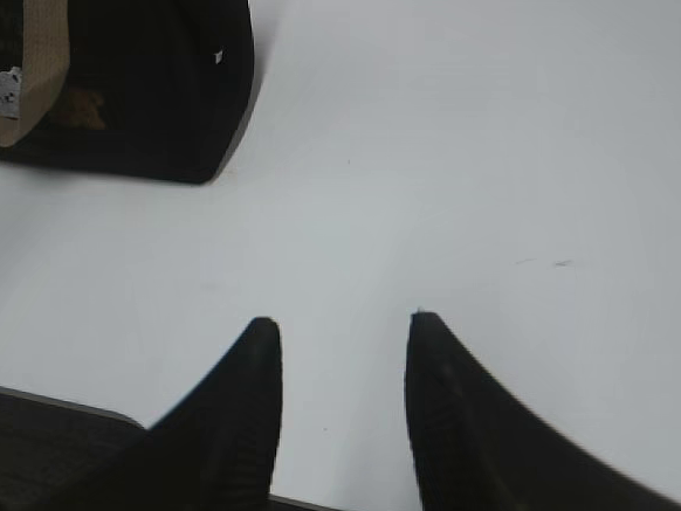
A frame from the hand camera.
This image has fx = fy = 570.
how far point (568, 366) from point (634, 329)
Use centimeters. Tell me briefly.

The estimated distance from point (634, 329) to point (568, 366) is 5.3 centimetres.

Is point (568, 366) in front of point (448, 215), as seen from the camera? Reply YES or NO.

YES

the depth at point (634, 329) (centimeters)? Tell me briefly.

From the viewpoint of this photo, point (634, 329) is 36.3 centimetres away.

If I'm looking through this camera, how far away is point (129, 110) (centimeters)? Tell me briefly.

Relative to the camera, point (129, 110) sits at a depth of 39.7 centimetres.

Check if point (559, 363) is closer to camera than point (452, 385). Reply YES or NO.

NO

Work out how far point (419, 92) is from point (448, 215). Use centimeters. Tell me briefly.

The estimated distance from point (448, 215) to point (419, 92) is 13.2 centimetres.

